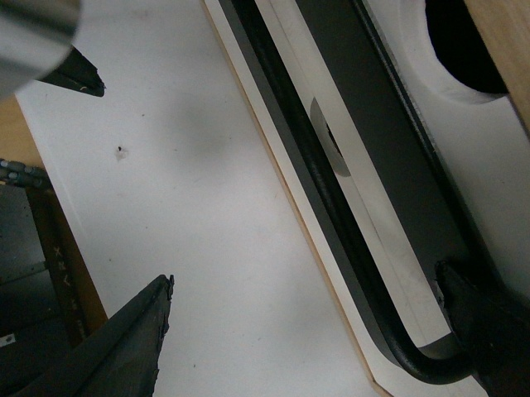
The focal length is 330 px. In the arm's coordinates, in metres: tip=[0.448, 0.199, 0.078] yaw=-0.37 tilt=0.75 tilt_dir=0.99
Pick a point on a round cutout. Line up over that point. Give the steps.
Round cutout: pixel (464, 50)
Going straight down, the gripper lands at: (234, 272)
Error right in the picture ≈ 0.032 m
Error up in the picture ≈ 0.054 m
Picture right, in the arm's axes = (cos(yaw), sin(yaw)) = (cos(-0.37), sin(-0.37)) = (0.932, -0.362)
Picture up, in the arm's axes = (-sin(yaw), cos(yaw)) = (0.362, 0.932)
Move = error right × picture right + error up × picture up = 0.032 × (0.932, -0.362) + 0.054 × (0.362, 0.932) = (0.049, 0.039) m
New position = tip + move = (0.448, 0.199) + (0.049, 0.039) = (0.497, 0.238) m
Length of the move = √(0.049² + 0.039²) = 0.063 m
Already lined up (within 0.02 m)? 0.063 ≥ 0.02, so no
